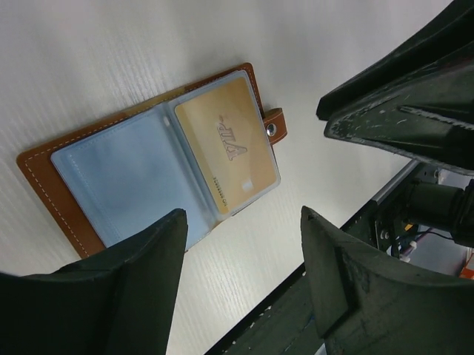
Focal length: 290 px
The beige credit card at column 221, row 123 length?
Answer:
8.7 cm
Between the beige credit card at column 221, row 123 and the card holder at column 72, row 158, which is further from where the shot was taken?
Answer:
The beige credit card
